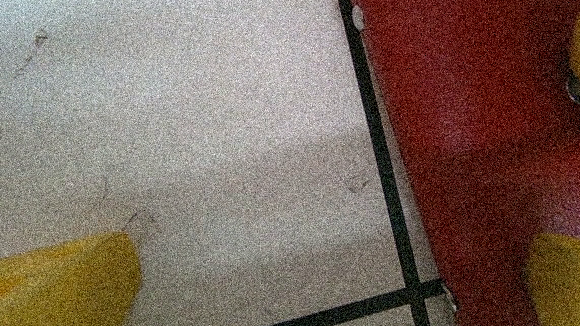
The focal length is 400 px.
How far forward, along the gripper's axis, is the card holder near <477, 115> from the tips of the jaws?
0.7in.

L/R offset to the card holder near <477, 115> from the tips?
1.4in to the right.

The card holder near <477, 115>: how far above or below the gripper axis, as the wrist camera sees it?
1.0in up.

